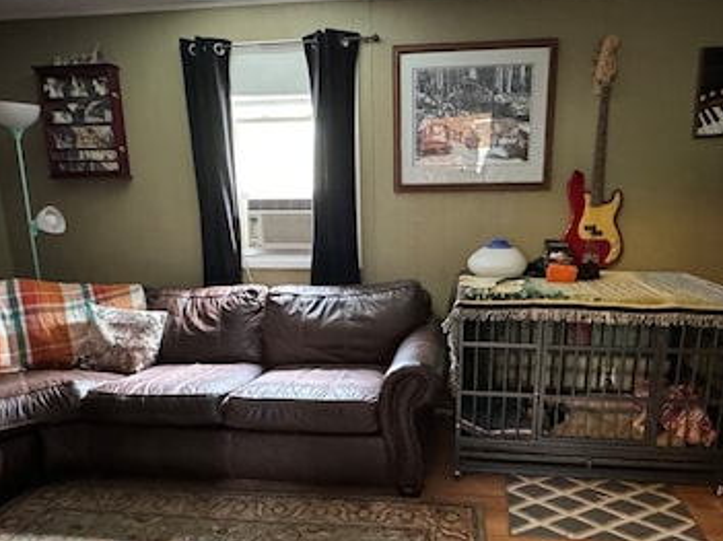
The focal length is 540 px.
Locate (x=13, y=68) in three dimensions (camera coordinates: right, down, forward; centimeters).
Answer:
(-202, -114, 348)

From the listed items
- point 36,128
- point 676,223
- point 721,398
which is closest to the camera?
point 721,398

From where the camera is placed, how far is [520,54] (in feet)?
9.60

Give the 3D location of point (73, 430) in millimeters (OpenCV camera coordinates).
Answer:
(-1329, 766, 2530)

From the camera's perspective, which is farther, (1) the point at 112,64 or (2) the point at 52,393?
(1) the point at 112,64

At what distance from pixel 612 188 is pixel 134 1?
9.14ft

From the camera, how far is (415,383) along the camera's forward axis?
7.27ft

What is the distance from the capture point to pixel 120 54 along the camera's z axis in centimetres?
338

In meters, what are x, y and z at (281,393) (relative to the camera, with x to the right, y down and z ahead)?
(-0.35, 0.56, 2.37)

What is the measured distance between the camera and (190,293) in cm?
317

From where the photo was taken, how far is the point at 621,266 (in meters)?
2.94

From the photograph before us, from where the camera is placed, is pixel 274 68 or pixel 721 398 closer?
pixel 721 398

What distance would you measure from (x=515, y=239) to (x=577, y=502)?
1450 millimetres

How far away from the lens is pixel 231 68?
3.31 m

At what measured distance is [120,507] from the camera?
2300mm

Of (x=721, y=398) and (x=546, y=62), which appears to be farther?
(x=546, y=62)

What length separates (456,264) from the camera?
3.13 m

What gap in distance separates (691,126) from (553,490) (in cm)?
200

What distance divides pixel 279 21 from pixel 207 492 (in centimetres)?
250

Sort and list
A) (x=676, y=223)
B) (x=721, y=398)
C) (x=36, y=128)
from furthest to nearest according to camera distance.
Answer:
(x=36, y=128) > (x=676, y=223) > (x=721, y=398)

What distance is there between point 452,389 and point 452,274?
0.84 m

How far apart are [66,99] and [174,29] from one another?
75 centimetres

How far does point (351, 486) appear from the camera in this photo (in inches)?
93.2
